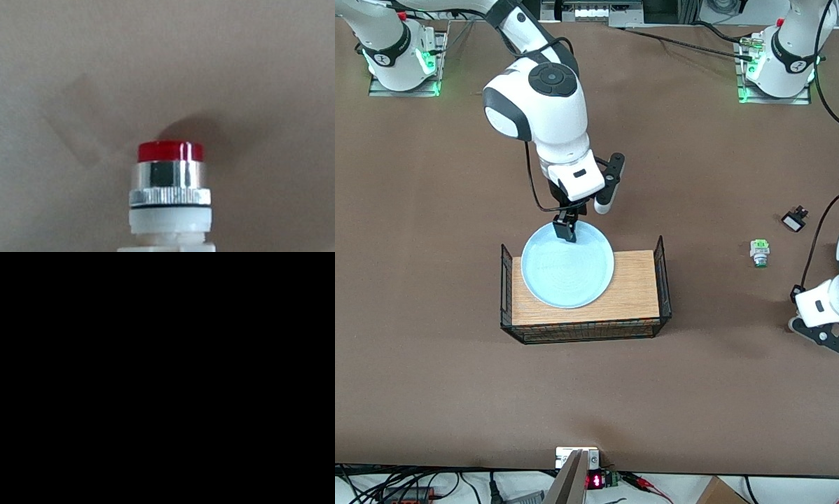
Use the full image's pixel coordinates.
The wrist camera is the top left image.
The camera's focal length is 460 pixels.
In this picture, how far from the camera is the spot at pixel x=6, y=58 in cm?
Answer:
16.8
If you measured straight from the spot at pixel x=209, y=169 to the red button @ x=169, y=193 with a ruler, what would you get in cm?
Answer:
3.1
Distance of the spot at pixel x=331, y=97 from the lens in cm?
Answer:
16.0
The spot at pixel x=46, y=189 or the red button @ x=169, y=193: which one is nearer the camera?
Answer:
red button @ x=169, y=193
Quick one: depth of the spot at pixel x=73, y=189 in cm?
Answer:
17.7
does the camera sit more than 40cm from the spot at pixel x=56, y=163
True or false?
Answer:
False
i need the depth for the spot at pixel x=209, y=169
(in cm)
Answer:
17.0
